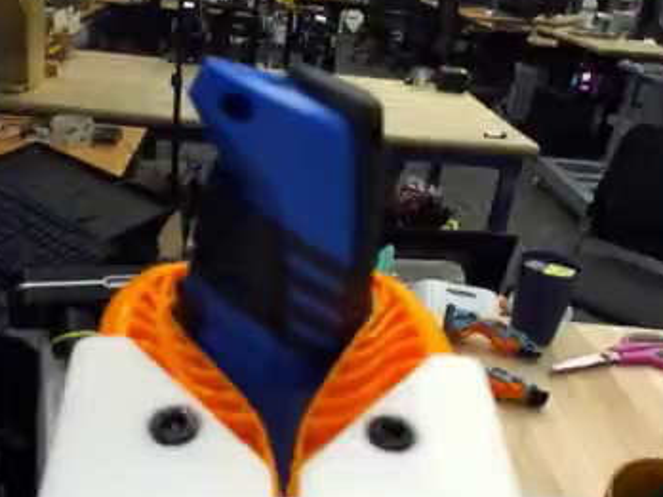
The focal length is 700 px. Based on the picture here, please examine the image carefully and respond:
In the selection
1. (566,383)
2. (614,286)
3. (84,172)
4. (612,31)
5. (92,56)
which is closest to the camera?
(566,383)

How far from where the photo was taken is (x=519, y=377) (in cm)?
79.1

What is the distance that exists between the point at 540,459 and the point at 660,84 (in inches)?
107.73

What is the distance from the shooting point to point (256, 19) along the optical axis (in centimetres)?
390.7

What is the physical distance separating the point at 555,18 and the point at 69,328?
4.942m

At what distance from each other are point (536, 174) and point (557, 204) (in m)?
0.411

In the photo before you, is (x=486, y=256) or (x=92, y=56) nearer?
(x=486, y=256)

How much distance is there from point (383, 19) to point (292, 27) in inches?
34.14

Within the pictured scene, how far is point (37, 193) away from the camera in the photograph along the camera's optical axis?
116.6 cm

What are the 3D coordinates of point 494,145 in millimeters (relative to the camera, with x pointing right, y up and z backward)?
(449, 287, -1988)

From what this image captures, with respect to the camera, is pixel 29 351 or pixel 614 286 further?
pixel 614 286

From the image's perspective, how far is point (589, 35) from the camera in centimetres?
419.0

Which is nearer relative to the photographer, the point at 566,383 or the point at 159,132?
the point at 566,383

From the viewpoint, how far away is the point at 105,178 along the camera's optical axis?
1.279 m

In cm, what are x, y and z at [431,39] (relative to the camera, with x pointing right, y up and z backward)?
(66.6, 141.8, -477.7)

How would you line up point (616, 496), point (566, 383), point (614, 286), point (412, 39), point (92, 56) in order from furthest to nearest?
point (412, 39)
point (92, 56)
point (614, 286)
point (566, 383)
point (616, 496)

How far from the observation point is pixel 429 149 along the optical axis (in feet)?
6.473

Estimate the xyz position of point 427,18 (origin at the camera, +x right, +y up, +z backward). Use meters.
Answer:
(0.640, 1.559, -4.773)

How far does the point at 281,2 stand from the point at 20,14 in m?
2.576

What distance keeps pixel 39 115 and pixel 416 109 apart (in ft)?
3.796

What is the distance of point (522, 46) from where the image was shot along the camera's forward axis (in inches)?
179.74

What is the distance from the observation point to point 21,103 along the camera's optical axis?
193.0 centimetres

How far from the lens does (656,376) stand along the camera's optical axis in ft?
2.974
